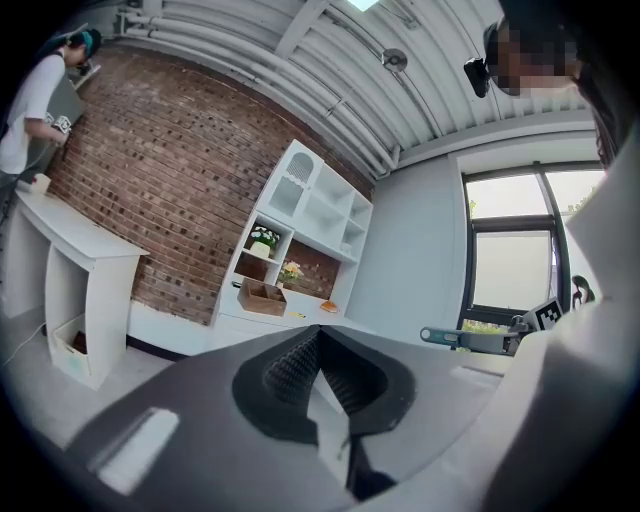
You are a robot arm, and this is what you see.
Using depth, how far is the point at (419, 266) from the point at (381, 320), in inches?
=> 24.7 inches
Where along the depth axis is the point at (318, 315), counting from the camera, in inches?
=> 40.3 inches
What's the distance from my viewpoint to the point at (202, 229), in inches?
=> 37.3 inches
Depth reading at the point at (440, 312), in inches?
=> 37.7 inches
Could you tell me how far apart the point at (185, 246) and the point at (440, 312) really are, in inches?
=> 78.1 inches
